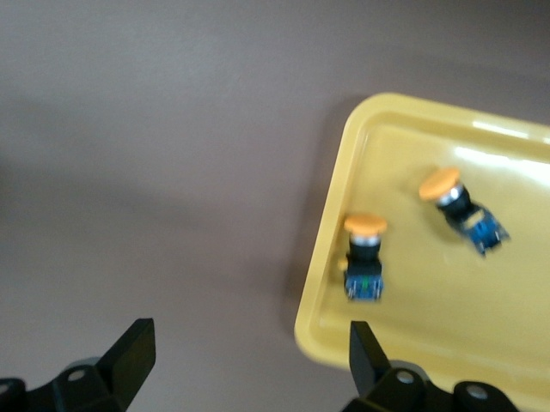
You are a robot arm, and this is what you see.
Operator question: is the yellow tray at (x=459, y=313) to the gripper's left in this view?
no

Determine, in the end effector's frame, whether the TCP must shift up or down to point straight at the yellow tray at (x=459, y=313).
down

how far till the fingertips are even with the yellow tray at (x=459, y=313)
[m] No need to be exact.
0.17 m

